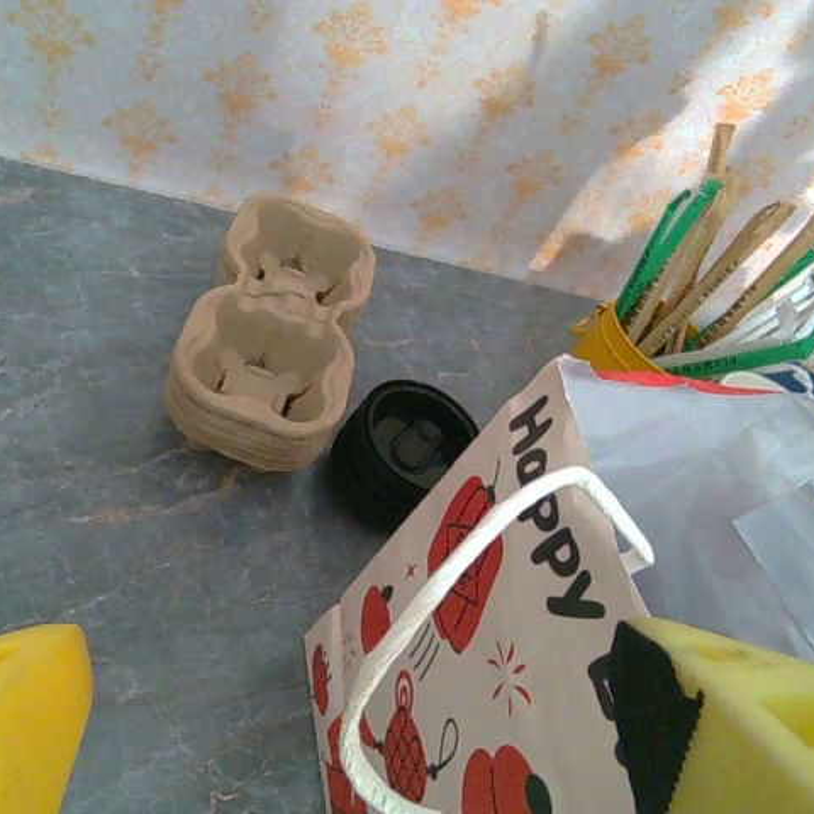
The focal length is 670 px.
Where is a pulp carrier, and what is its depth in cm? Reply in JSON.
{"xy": [256, 346], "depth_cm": 44.2}
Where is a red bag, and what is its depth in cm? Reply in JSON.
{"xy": [482, 594], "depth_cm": 20.3}
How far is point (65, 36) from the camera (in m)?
0.49
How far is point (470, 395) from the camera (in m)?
0.56
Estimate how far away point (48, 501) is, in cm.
38.4
